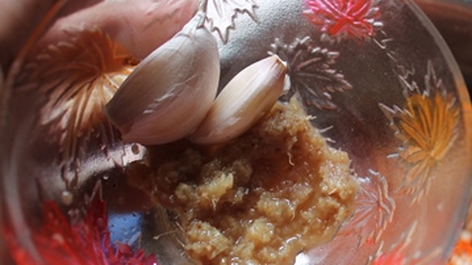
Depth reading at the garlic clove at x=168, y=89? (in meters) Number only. 0.190
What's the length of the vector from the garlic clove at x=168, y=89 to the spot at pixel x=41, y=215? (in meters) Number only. 0.034
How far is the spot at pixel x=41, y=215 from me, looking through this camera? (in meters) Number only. 0.180
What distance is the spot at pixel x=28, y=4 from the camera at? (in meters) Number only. 0.206
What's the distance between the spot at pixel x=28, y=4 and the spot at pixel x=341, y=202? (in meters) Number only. 0.080
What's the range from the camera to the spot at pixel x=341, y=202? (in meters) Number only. 0.198
